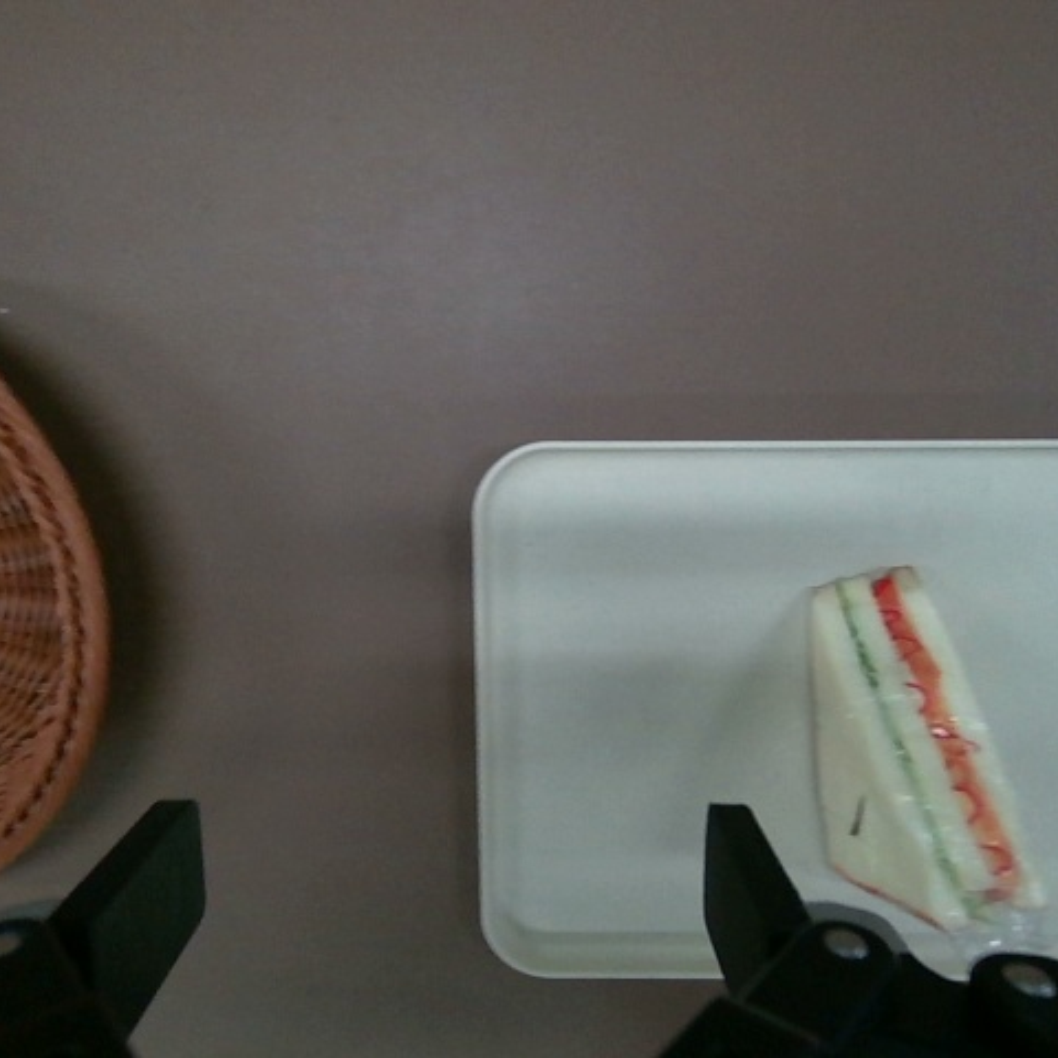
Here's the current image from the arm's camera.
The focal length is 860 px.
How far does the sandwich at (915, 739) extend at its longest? about 0.15 m
